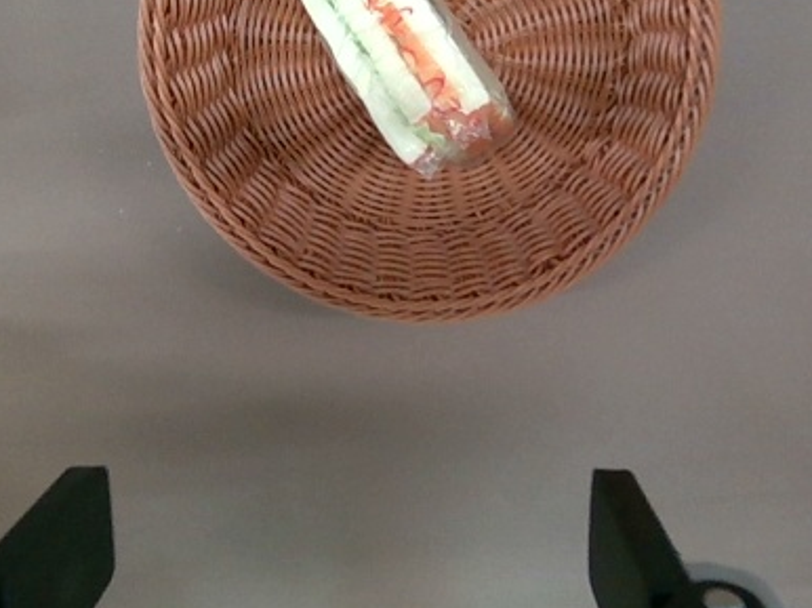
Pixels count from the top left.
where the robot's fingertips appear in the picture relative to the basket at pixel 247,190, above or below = below
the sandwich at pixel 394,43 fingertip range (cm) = 23.9
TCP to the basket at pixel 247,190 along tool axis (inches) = 11.8
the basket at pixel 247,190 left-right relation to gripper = left
